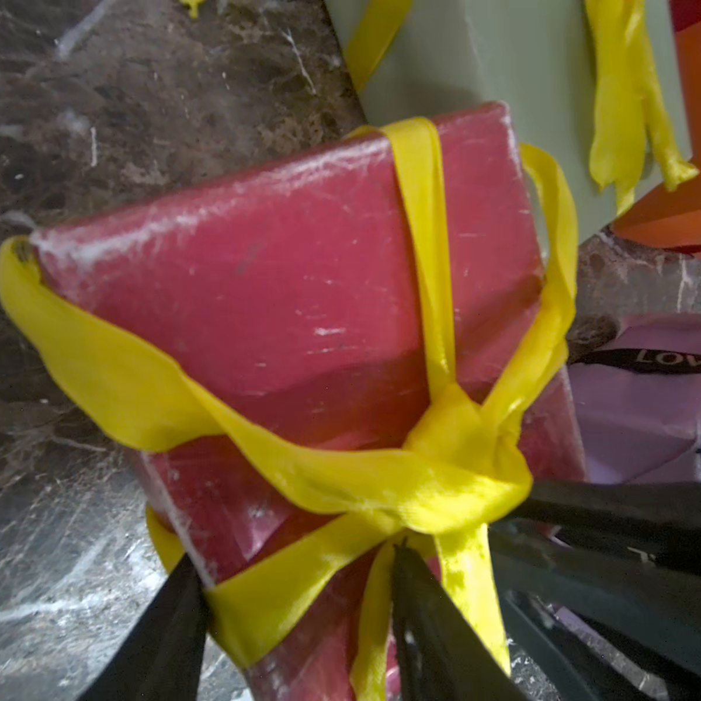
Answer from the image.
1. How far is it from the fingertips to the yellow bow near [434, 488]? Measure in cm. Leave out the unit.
4.1
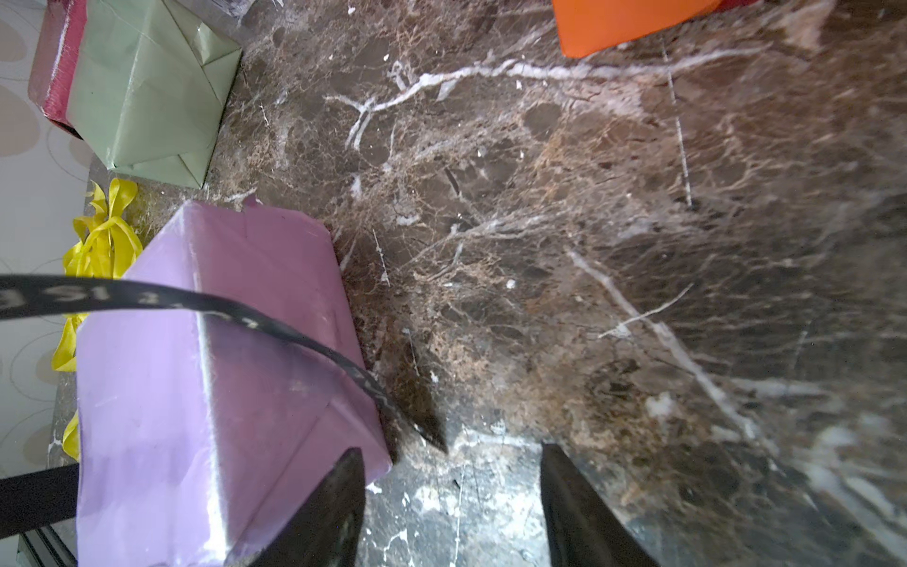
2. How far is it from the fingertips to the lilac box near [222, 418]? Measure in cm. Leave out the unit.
8.2
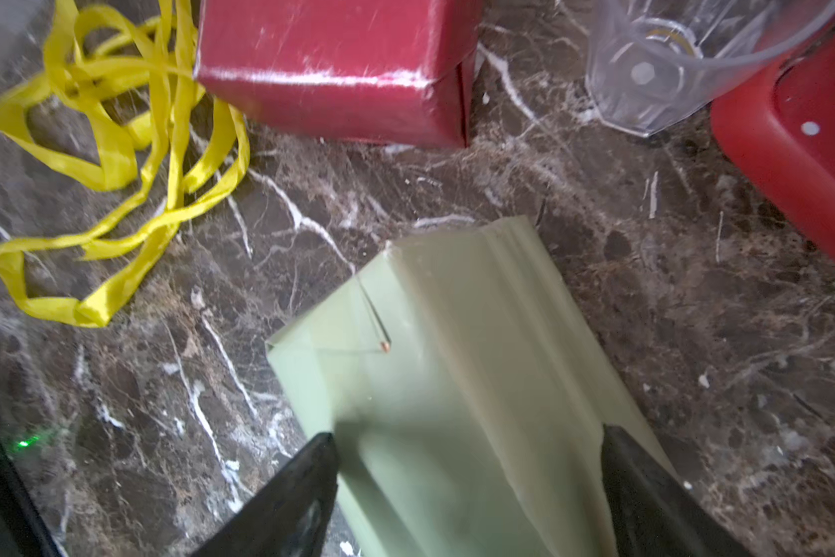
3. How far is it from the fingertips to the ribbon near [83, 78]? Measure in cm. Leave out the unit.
39.5
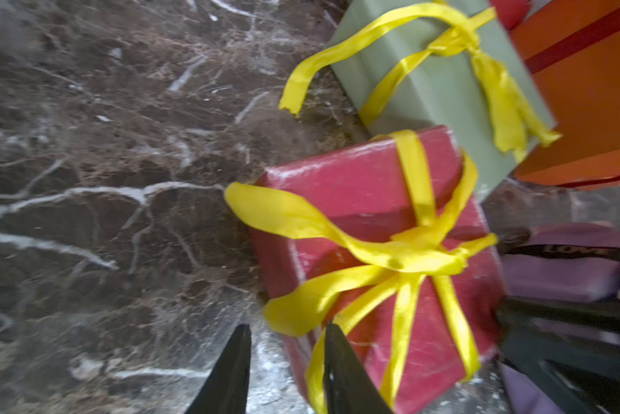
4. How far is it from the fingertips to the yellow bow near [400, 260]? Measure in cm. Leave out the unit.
6.0
